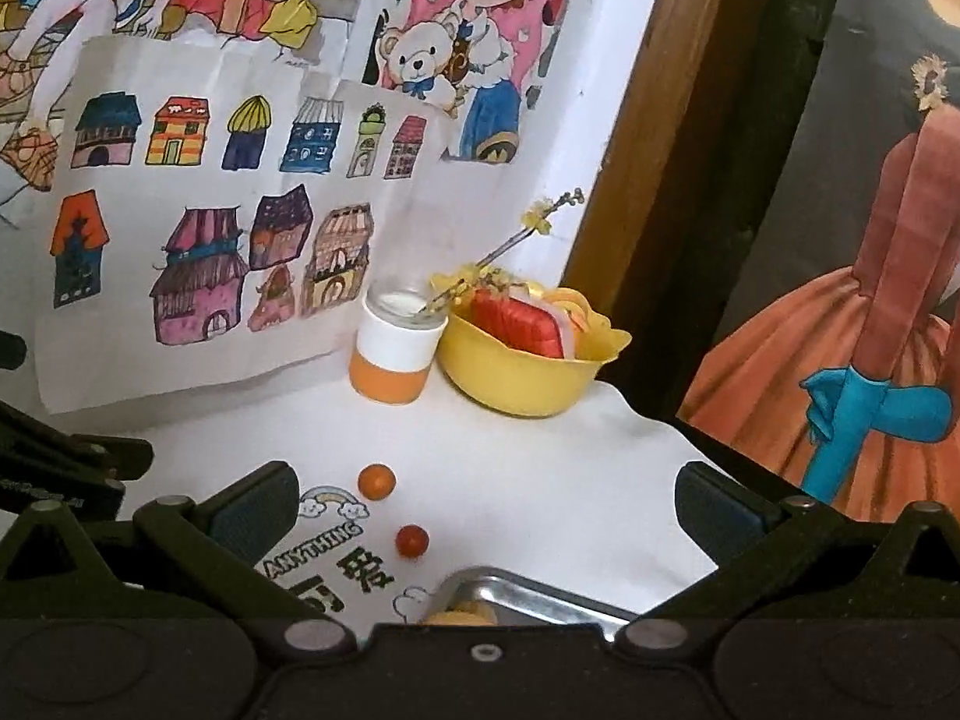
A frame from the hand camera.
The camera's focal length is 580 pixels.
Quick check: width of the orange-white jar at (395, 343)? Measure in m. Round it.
~0.08 m

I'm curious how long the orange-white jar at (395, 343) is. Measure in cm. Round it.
~12 cm

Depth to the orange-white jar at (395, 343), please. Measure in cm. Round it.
~54 cm

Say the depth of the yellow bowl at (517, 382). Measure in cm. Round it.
~57 cm

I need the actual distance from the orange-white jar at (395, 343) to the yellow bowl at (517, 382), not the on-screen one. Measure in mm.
~126 mm

